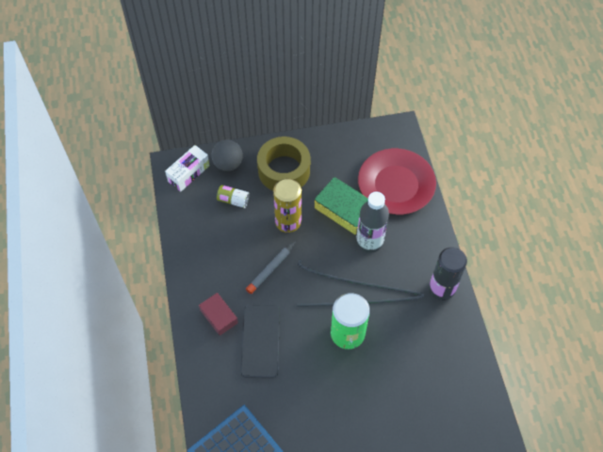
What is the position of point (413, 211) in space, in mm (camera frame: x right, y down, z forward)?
(233, -30, 1663)

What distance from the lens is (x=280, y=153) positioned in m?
1.74

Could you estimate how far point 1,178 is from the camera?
282.5 cm

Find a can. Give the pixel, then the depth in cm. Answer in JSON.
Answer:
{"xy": [448, 273], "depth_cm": 147.8}

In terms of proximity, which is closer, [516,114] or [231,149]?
[231,149]

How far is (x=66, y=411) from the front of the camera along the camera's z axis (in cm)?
132.4

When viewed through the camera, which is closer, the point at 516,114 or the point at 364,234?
the point at 364,234

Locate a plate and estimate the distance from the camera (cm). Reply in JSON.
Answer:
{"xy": [399, 180], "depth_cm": 171.6}

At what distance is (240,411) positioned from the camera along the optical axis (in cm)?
146.1

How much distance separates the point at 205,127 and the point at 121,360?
69.0cm

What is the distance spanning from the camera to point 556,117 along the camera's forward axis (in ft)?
9.71

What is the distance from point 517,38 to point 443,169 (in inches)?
27.87

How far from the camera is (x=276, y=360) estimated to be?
1.51 meters

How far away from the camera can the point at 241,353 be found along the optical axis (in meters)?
1.52

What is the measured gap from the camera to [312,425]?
1462mm

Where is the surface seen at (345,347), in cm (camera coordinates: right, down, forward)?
(8.4, 23.1, 152.1)

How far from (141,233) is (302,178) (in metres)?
1.18

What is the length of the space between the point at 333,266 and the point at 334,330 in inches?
6.82
